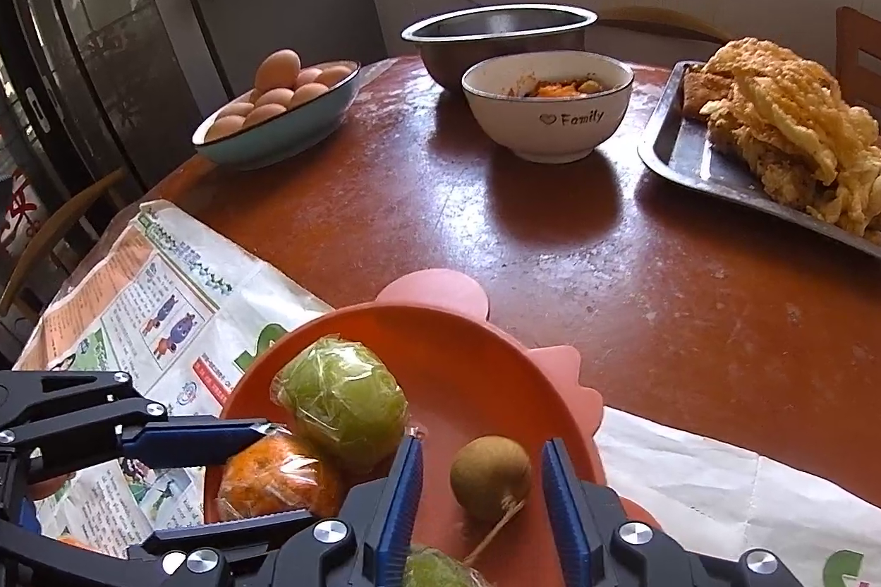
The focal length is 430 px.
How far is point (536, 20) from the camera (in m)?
0.38
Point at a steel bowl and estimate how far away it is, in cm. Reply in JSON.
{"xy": [452, 42], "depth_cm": 28.9}
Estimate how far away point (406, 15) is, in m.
0.91
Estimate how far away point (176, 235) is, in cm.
29.1
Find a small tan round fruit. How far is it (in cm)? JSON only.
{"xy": [491, 472], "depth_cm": 12.7}
